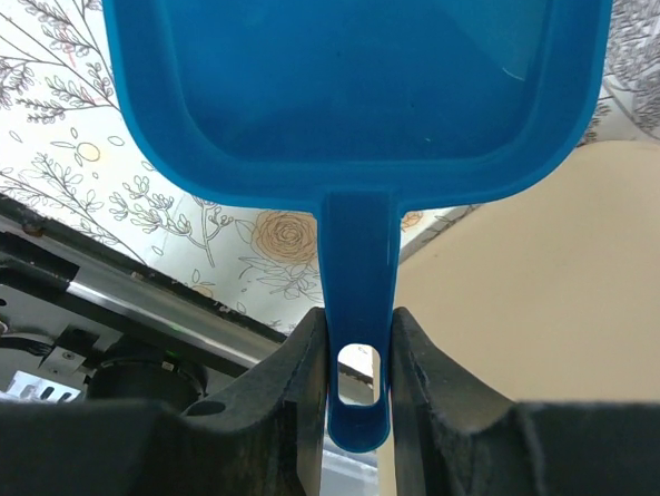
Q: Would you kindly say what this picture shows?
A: A gripper's dark fingers are around the handle of a blue, dustpan-like object, above a surface with a floral line-drawn pattern.
Q: So how far is the blue dustpan at x=353, y=73 from the spot at x=422, y=114?
A: roughly 0.8 inches
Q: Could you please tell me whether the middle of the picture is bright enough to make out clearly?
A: Yes, it's well lit.
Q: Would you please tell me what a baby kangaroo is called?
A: A baby kangaroo is called a joey.
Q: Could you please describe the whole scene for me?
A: A blue object with a broad, shallow body and a handle with a hole in it is between two dark gripper fingers. Behind it is a white surface patterned with flowers and leafy stems, with a plain beige surface to the right. Metal and black mechanical parts can be seen at the lower left.
Q: Please tell me the depth of the blue dustpan at x=353, y=73 as seen from the camera.
A: roughly 5.0 inches
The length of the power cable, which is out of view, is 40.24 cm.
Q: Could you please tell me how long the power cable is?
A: 40.24 cm
